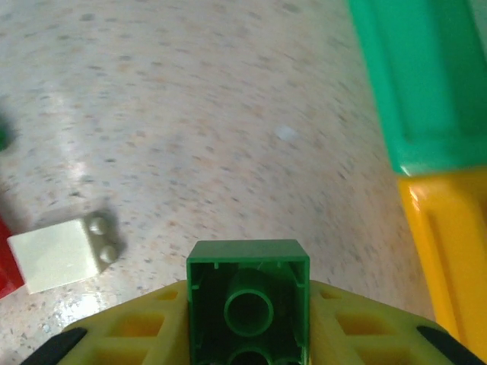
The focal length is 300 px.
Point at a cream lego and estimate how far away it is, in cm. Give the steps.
Location: (60, 254)
Edge pixels: (58, 224), (75, 281)
Size in the image = √((75 - 58)² + (281 - 224)²) = 59 px
True size ≈ 3.1 cm
Depth = focal length · true size / size in the image = 300 · 3.1 / 59 = 15.8 cm
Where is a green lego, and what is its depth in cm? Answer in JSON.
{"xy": [248, 304], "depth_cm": 8.3}
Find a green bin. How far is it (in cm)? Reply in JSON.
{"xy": [426, 84], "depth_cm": 11.9}
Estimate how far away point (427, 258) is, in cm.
14.0
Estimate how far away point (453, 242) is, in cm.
12.9
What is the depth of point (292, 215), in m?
0.166
